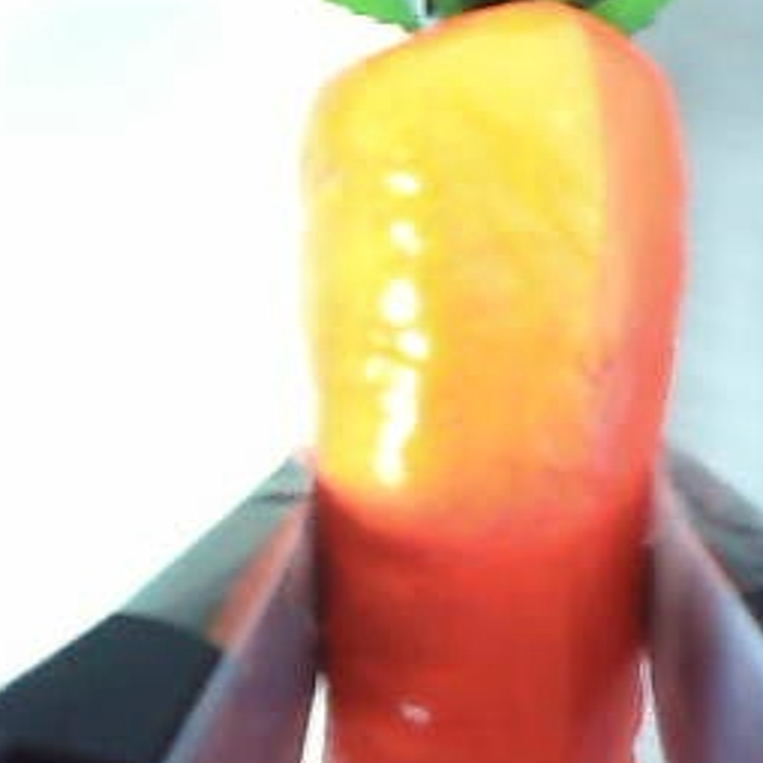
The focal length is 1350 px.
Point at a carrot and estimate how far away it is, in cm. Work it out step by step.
Pixel: (494, 163)
Endpoints: (319, 476), (650, 476)
Apparent size = 650 − 319 = 331 px
True size ≈ 3.3 cm
Depth = focal length × true size / apparent size = 1350 × 3.3 / 331 = 13.5 cm
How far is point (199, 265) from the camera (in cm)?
26.2
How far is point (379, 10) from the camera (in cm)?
15.8
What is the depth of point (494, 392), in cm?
12.7
